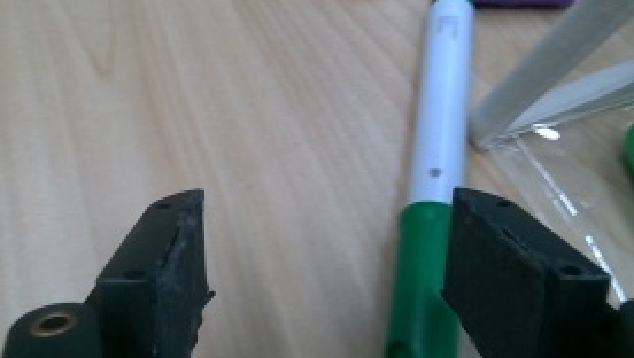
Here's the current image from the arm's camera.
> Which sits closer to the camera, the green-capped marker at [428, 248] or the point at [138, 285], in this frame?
the point at [138, 285]
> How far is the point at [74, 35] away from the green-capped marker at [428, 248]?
0.132 m
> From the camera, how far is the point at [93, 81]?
0.153 m
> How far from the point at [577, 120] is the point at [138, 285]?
0.152 m
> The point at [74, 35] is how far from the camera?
0.162 m
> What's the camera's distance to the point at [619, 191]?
0.154 m
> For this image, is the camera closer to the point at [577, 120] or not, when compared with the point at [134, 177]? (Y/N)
N
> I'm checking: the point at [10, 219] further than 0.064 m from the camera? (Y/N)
Y
